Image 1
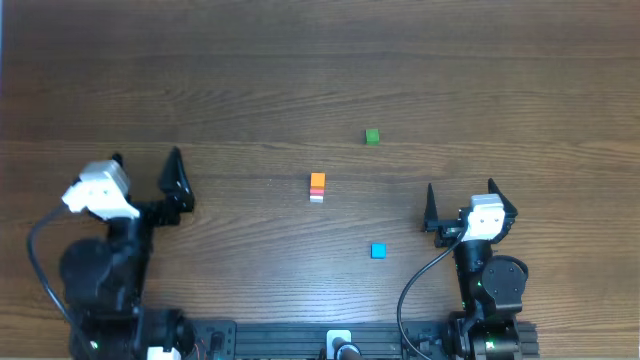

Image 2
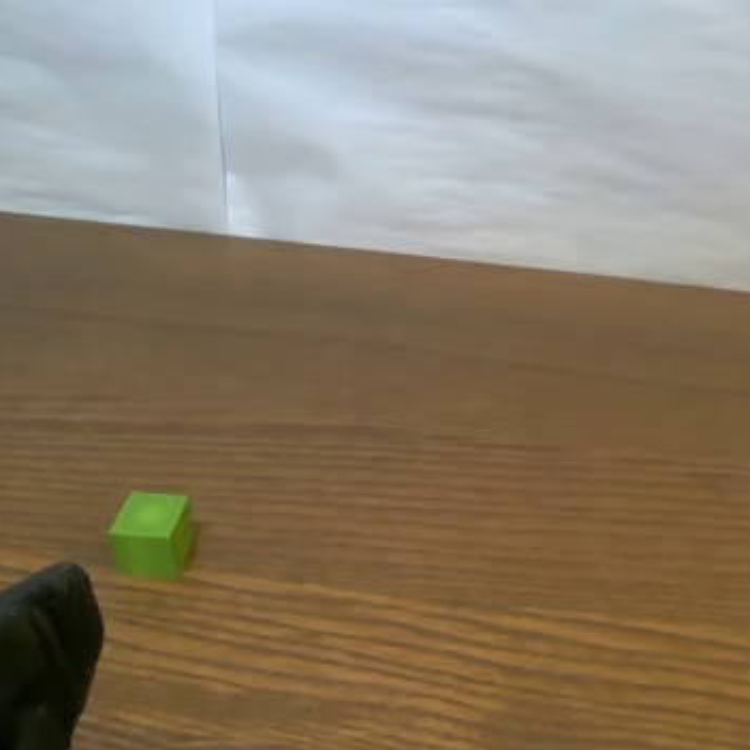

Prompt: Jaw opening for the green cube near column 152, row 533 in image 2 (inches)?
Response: 1.4 inches.

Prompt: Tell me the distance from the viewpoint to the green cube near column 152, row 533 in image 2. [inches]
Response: 11.8 inches.

